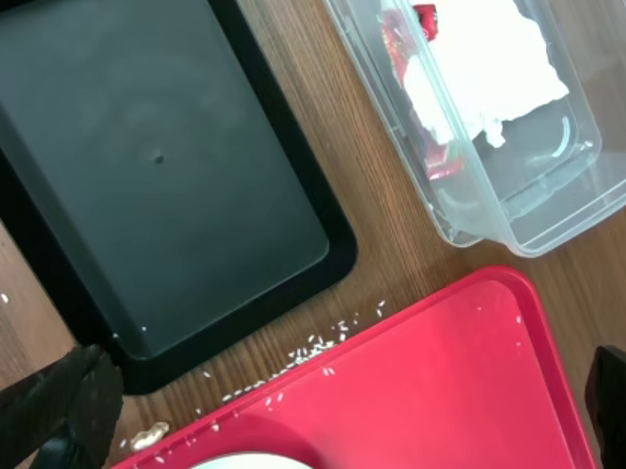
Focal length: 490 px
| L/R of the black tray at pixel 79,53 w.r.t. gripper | left |
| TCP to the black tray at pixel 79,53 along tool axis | 27 centimeters |
